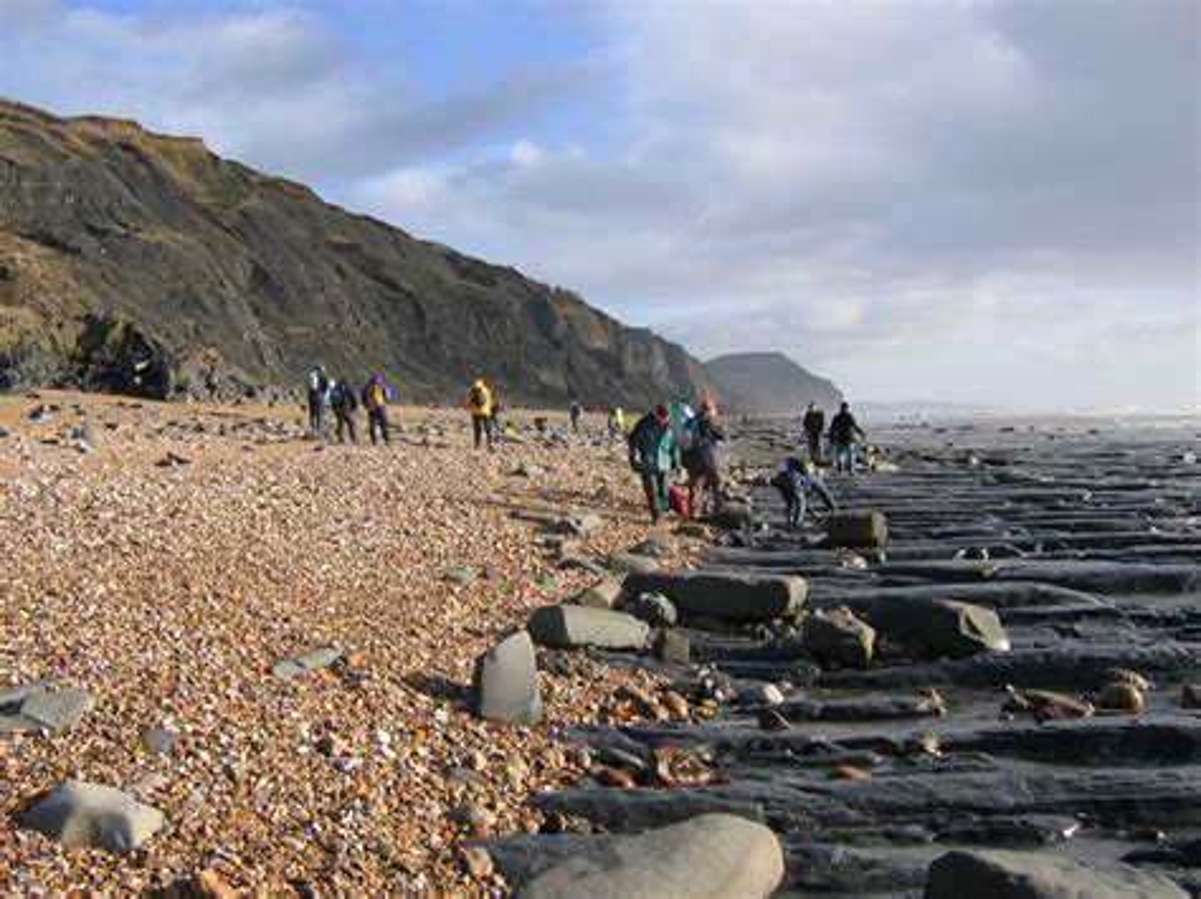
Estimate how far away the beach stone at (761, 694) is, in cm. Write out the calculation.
Opposite edges: (737, 697), (785, 697)
Real span ≈ 42.1 cm
Span in the image = 785 − 737 = 48 px
Focal length ≈ 1070 px
Distance = focal length × real span / span in the image = 1070 × 42.1 / 48 = 938.5 cm
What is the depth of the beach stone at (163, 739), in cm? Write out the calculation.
Opposite edges: (141, 739), (180, 739)
Real span ≈ 23.9 cm
Span in the image = 180 − 141 = 39 px
Distance = focal length × real span / span in the image = 1070 × 23.9 / 39 = 655.7 cm
